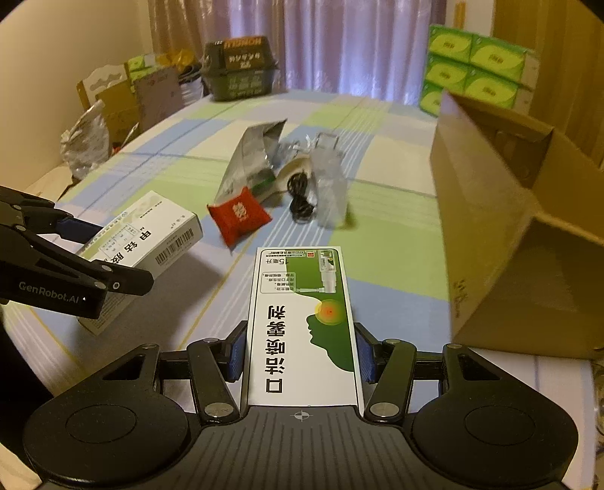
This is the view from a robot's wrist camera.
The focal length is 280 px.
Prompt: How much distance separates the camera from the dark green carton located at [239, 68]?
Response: 576 mm

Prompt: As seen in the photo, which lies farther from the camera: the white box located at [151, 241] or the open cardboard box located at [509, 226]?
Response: the white box

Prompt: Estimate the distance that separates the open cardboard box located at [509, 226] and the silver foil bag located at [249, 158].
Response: 274 mm

